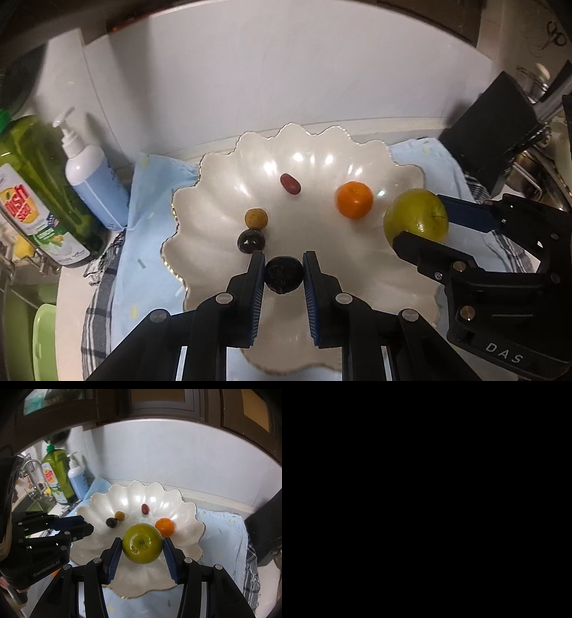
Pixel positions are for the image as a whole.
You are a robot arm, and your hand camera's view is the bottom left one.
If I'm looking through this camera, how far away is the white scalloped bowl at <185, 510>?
Looking through the camera, the white scalloped bowl at <185, 510> is about 23.8 cm away.

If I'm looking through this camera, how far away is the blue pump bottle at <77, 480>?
Looking through the camera, the blue pump bottle at <77, 480> is about 30.8 cm away.

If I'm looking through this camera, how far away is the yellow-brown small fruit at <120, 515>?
Looking through the camera, the yellow-brown small fruit at <120, 515> is about 27.0 cm away.

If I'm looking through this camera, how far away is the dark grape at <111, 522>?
Looking through the camera, the dark grape at <111, 522> is about 25.5 cm away.

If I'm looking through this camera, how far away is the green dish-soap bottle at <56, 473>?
Looking through the camera, the green dish-soap bottle at <56, 473> is about 26.3 cm away.

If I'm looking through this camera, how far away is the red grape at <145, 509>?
Looking through the camera, the red grape at <145, 509> is about 29.3 cm away.

